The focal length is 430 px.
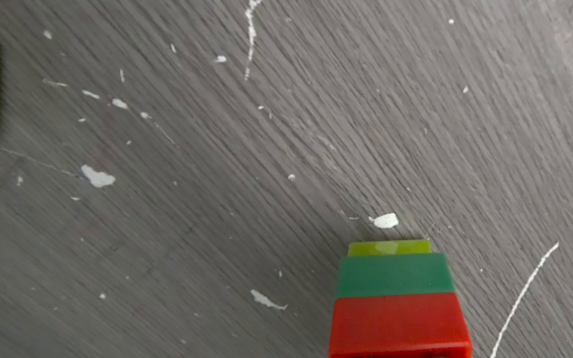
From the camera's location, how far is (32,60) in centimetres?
17.0

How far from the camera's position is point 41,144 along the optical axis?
0.179 meters

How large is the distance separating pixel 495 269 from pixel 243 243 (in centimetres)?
10.4

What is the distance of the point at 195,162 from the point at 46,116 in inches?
1.96

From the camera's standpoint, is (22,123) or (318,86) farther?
(22,123)

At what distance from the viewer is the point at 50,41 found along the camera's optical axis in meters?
0.166

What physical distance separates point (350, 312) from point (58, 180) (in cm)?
12.6

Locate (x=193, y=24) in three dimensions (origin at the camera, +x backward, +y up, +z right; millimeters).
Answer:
(-155, 46, -27)

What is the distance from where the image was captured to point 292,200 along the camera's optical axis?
169 mm

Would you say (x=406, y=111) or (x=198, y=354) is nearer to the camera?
(x=406, y=111)

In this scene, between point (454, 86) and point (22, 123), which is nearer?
point (454, 86)

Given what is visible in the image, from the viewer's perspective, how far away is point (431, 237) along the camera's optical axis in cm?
16.3

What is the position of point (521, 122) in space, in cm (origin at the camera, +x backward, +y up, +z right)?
(-14.3, 2.0, 8.6)

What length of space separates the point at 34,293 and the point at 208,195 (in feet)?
0.280

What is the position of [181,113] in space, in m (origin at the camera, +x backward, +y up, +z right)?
(-0.166, 0.021, -0.034)

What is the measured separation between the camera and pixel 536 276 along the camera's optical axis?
0.160m

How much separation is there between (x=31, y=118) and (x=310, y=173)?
0.314 feet

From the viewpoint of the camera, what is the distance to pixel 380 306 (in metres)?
0.105

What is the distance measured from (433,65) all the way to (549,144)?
0.173ft

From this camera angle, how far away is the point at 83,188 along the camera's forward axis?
0.182 meters

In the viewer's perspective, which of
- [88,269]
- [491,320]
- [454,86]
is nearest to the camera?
[454,86]

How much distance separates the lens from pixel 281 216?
0.172m

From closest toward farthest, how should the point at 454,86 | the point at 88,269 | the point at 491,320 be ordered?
the point at 454,86
the point at 491,320
the point at 88,269
